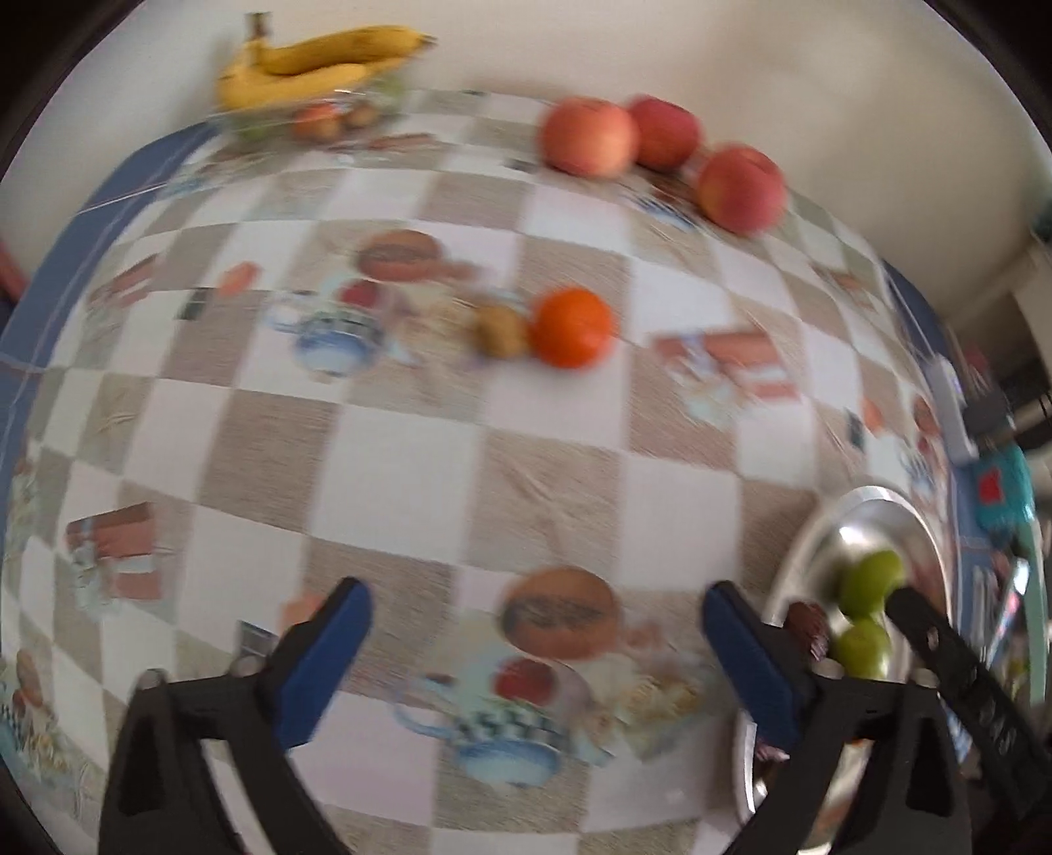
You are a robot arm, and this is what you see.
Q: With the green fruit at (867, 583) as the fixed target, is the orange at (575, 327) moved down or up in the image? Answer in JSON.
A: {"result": "down"}
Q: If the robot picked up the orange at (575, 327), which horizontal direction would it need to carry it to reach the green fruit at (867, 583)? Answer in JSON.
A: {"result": "right"}
